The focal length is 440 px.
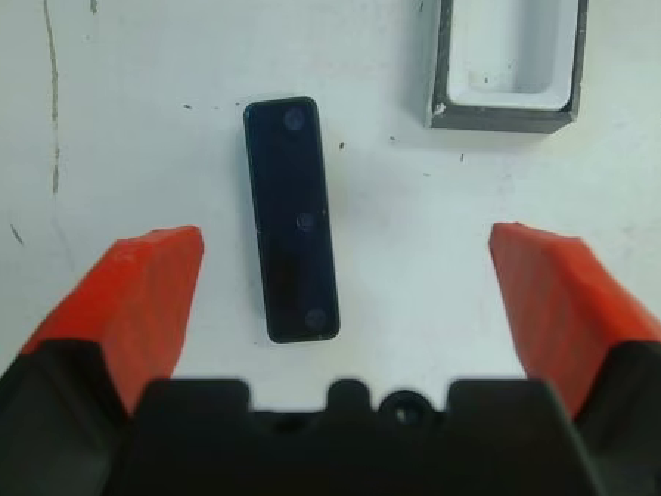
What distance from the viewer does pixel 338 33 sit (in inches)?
6.94

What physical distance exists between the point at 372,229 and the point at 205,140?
0.076 meters

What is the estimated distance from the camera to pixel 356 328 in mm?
175

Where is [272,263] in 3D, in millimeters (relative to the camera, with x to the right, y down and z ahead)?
(-21, 6, 162)

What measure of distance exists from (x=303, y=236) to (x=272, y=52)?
76 millimetres

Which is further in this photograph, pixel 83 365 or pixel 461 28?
pixel 461 28

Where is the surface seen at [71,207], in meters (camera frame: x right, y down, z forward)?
(-0.107, -0.017, 0.186)

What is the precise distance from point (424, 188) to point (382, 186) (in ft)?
0.053

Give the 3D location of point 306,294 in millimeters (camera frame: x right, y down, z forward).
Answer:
(-9, 17, 161)

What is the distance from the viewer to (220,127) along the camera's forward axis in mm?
181

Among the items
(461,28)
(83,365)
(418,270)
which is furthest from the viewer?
(418,270)

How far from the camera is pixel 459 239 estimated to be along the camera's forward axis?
17.1 cm

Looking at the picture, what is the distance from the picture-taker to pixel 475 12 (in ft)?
0.559

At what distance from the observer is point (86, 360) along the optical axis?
0.246 ft

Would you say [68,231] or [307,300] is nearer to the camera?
[307,300]

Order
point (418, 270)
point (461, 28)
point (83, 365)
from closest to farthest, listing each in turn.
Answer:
1. point (83, 365)
2. point (461, 28)
3. point (418, 270)

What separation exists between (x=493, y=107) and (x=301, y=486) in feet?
0.455

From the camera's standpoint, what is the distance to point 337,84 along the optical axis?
0.176 meters

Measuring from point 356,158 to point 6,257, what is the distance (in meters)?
0.153

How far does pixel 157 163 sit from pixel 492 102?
0.425 feet

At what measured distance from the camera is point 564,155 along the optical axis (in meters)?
0.168

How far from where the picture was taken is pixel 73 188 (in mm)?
186

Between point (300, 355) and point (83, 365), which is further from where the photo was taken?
point (300, 355)
